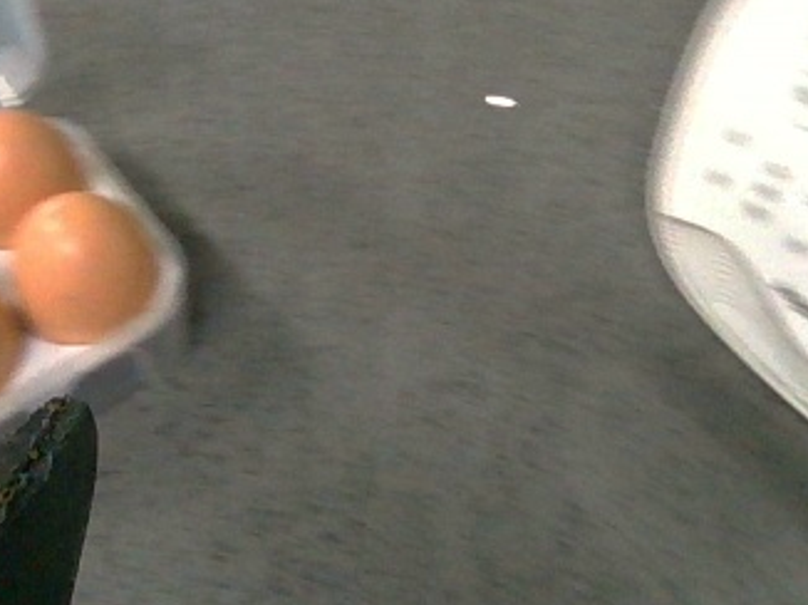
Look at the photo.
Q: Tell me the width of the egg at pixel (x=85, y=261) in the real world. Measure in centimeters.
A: 3.9
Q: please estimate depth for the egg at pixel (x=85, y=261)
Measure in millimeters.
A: 278
